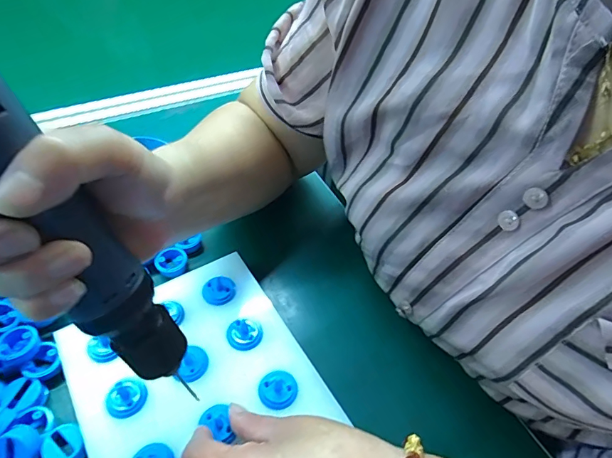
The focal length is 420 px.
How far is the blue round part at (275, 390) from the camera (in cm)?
28.5
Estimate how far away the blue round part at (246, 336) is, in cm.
31.1
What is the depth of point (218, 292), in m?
0.329
